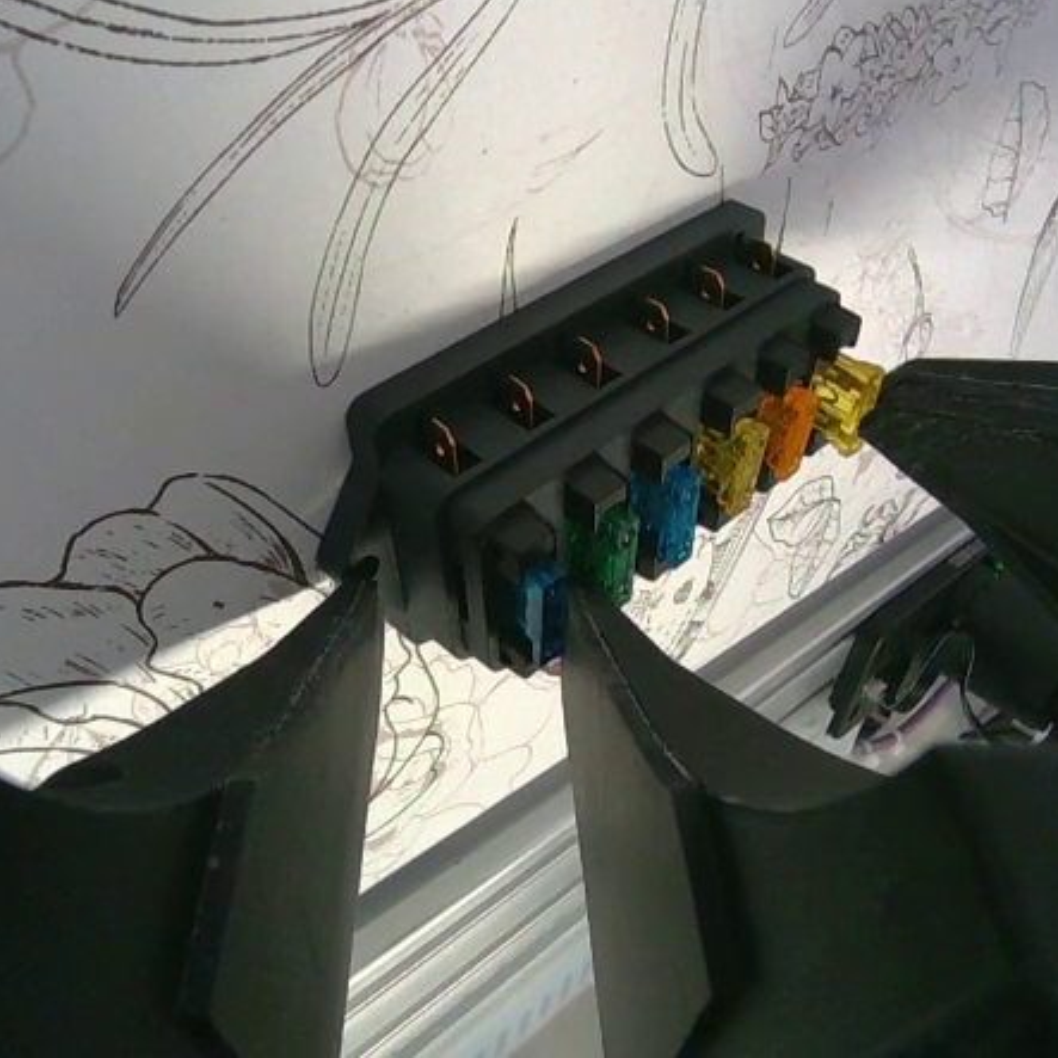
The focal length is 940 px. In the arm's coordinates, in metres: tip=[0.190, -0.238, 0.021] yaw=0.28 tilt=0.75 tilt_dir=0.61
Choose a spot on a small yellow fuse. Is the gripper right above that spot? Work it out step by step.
Small yellow fuse: pixel (846, 383)
Where the gripper would land: (439, 600)
Error right in the image ≈ 0.081 m
Error up in the image ≈ 0.016 m
Image right, in the arm's axes = (cos(yaw), sin(yaw)) = (cos(0.28), sin(0.28)) = (0.961, 0.276)
Image up, in the arm's axes = (-sin(yaw), cos(yaw)) = (-0.276, 0.961)
Move = error right × image right + error up × image up = 0.081 × (0.961, 0.276) + 0.016 × (-0.276, 0.961) = (0.073, 0.038) m
New position = tip + move = (0.190, -0.238) + (0.073, 0.038) = (0.263, -0.200) m
Length of the move = √(0.073² + 0.038²) = 0.082 m
Lined up (within 0.02 m)? 0.082 ≥ 0.02, so no
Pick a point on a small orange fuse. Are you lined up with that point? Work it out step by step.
Small orange fuse: pixel (789, 414)
Where the gripper would land: (439, 600)
Error right in the image ≈ 0.067 m
Error up in the image ≈ 0.014 m
Image right, in the arm's axes = (cos(yaw), sin(yaw)) = (cos(0.28), sin(0.28)) = (0.961, 0.276)
Image up, in the arm's axes = (-sin(yaw), cos(yaw)) = (-0.276, 0.961)
Move = error right × image right + error up × image up = 0.067 × (0.961, 0.276) + 0.014 × (-0.276, 0.961) = (0.061, 0.032) m
New position = tip + move = (0.190, -0.238) + (0.061, 0.032) = (0.251, -0.206) m
Length of the move = √(0.061² + 0.032²) = 0.069 m
Lined up (within 0.02 m)? 0.069 ≥ 0.02, so no
